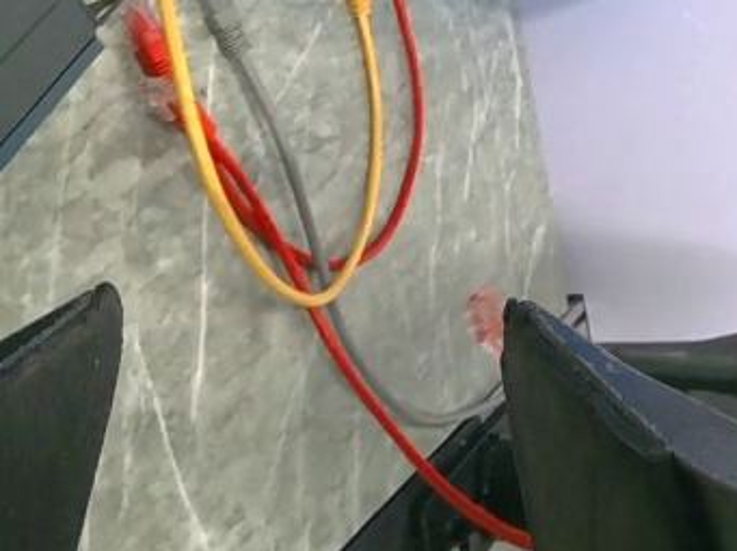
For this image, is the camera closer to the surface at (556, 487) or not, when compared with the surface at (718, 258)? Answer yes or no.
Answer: Yes
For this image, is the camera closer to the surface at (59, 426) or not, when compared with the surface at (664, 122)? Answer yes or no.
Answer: Yes
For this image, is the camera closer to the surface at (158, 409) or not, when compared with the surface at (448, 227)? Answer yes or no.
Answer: Yes
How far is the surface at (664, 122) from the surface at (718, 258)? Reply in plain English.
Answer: The surface at (664, 122) and the surface at (718, 258) sit about 12.8cm from each other.
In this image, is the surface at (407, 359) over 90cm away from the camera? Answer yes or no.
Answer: No
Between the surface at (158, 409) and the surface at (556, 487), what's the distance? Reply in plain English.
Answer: The surface at (158, 409) and the surface at (556, 487) sit about 24.2cm from each other.
